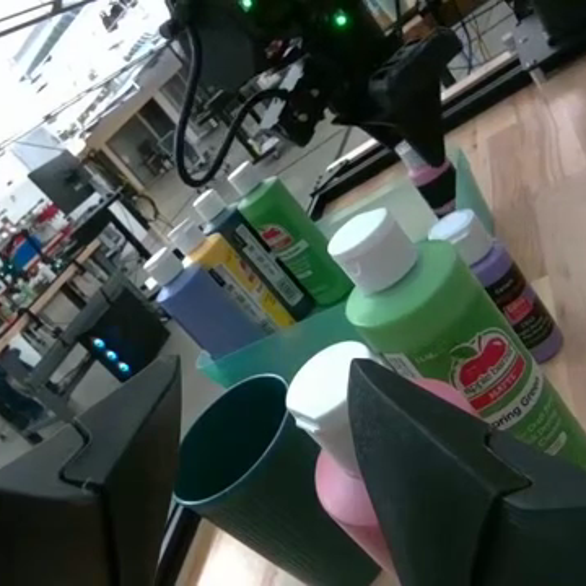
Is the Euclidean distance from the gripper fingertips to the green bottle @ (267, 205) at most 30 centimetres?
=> Nope.
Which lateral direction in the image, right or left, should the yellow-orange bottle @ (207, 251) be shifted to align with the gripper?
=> right
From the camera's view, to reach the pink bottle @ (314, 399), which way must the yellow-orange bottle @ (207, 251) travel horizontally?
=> right
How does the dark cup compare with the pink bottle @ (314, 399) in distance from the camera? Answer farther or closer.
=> farther
